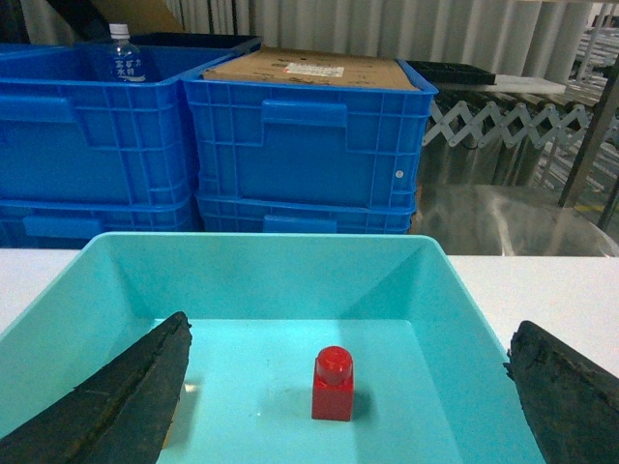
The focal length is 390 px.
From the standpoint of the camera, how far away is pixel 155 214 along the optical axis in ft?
1.694

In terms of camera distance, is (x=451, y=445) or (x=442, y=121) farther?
(x=442, y=121)

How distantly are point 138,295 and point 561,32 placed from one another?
186.5 cm

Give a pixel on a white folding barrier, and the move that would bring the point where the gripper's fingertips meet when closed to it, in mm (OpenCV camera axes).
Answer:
(484,126), offset (536, -396, 1141)

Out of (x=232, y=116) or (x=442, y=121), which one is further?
(x=442, y=121)

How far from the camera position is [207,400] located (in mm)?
315

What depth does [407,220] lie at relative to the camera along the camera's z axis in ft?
1.783

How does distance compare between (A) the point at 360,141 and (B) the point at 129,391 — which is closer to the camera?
(B) the point at 129,391

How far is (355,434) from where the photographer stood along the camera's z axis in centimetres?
29.3

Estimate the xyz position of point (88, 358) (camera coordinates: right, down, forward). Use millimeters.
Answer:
(-187, 97, 320)

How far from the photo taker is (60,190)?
1.664 ft

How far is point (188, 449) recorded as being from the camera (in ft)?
0.918

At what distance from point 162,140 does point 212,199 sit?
10.1cm

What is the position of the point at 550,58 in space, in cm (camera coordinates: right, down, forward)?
(98.2, -76.4, 159.9)

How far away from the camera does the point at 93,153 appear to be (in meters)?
0.479

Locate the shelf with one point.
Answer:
(466, 75)

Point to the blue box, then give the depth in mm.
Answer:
(271, 275), 380 mm

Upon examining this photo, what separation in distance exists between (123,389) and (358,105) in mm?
454

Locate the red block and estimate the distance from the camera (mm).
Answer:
(333, 385), 284 mm

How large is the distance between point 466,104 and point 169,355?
1.286 meters

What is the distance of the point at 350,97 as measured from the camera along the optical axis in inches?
18.36
